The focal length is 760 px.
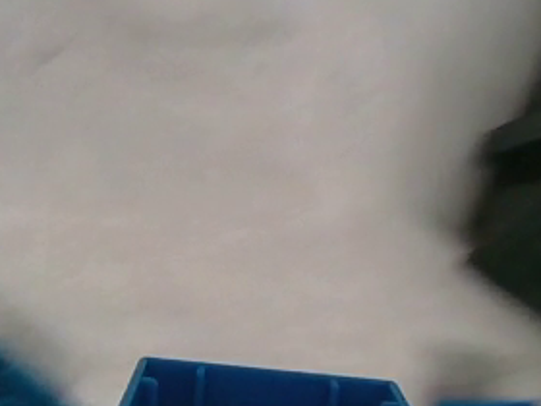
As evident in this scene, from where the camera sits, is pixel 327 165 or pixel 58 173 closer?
pixel 58 173

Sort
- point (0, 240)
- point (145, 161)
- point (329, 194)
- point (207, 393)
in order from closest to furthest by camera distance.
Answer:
point (207, 393) → point (0, 240) → point (145, 161) → point (329, 194)

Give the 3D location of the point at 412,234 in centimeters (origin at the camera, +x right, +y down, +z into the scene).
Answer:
(5.2, 1.2, 28.0)

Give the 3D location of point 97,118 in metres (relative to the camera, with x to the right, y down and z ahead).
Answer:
(-0.054, -0.026, 0.236)

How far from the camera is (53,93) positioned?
9.10 inches

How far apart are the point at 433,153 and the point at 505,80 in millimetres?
49

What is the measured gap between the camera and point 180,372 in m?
0.092

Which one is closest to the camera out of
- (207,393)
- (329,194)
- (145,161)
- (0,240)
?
(207,393)

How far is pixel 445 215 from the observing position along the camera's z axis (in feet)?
0.944

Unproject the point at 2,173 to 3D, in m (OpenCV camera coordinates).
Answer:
(-0.079, -0.009, 0.221)

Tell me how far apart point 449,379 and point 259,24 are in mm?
144

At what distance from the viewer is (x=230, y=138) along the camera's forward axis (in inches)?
10.02

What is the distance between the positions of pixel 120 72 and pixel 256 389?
169 millimetres

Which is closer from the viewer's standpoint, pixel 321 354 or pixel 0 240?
pixel 0 240

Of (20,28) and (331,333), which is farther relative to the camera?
(331,333)

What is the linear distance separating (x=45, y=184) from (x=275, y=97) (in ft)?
0.278

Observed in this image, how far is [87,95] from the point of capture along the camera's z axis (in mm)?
236

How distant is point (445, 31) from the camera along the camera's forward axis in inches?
11.89

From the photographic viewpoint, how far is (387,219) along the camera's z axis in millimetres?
276

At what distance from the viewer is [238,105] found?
25.8 centimetres

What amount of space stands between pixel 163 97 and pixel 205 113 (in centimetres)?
1.5

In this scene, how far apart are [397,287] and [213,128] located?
8.7cm

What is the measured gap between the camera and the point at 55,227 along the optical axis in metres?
0.225
